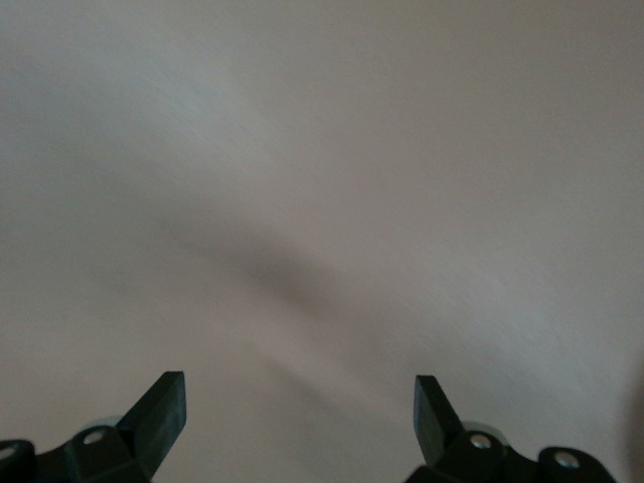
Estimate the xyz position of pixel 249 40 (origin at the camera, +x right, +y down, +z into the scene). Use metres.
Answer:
(-0.044, -0.118, 0.222)

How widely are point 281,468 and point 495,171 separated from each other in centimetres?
22.3

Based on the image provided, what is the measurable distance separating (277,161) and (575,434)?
251 mm

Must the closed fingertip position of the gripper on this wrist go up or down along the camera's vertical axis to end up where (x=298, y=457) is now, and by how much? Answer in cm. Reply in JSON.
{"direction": "down", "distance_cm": 6.9}

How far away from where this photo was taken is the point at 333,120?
0.743 feet

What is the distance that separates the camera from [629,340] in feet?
0.788

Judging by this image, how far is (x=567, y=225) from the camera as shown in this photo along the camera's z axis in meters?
0.234

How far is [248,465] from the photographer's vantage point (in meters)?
0.240

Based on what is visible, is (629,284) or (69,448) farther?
(629,284)

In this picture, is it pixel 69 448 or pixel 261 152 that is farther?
pixel 261 152

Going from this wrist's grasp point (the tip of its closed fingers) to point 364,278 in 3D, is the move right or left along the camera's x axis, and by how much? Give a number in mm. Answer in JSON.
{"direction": "right", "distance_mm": 34}

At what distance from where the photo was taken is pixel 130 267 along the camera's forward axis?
0.229 meters

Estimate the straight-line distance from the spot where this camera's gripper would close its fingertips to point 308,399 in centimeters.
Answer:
8.0

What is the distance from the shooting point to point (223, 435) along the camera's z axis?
238mm

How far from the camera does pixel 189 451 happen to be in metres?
0.238

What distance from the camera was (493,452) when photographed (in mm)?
100

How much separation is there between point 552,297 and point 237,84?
0.746 ft

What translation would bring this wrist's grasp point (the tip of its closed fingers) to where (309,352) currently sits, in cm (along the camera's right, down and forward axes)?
(0.1, 0.2, 7.1)

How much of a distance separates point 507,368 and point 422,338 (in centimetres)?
5.7

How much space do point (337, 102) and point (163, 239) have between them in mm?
130

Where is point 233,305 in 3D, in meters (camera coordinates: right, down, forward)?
(-0.054, 0.036, 0.233)

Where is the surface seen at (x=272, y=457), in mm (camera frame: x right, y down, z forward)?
(-33, 131, 240)

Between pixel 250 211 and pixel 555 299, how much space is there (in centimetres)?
19.3

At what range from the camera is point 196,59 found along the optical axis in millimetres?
222
